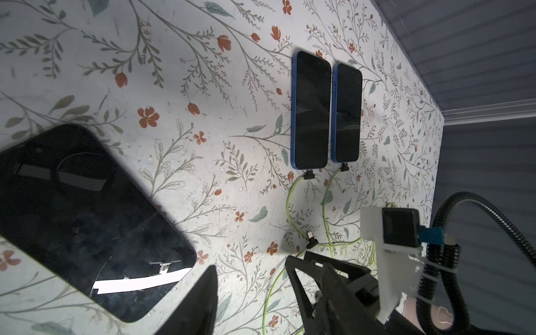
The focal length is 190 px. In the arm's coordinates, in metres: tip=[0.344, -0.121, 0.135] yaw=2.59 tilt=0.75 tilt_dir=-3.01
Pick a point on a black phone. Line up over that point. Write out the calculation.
Black phone: pixel (311, 69)
Spot straight below the gripper: (200, 218)
Offset right in the image ≈ 0.146 m
Offset up in the image ≈ 0.173 m
Image right, in the arm's axes = (cos(yaw), sin(yaw)) = (cos(2.59), sin(2.59)) = (-0.852, 0.524)
Image up, in the arm's axes = (-sin(yaw), cos(yaw)) = (-0.524, -0.852)
Move = offset right × image right + offset up × image up = 0.146 × (-0.852, 0.524) + 0.173 × (-0.524, -0.852) = (-0.215, -0.071) m
New position = tip + move = (0.344, -0.121) + (-0.215, -0.071) = (0.129, -0.192) m
Length of the move = √((-0.215)² + (-0.071)²) = 0.226 m
Lined up before moving (within 0.02 m)? 0.226 ≥ 0.02, so no
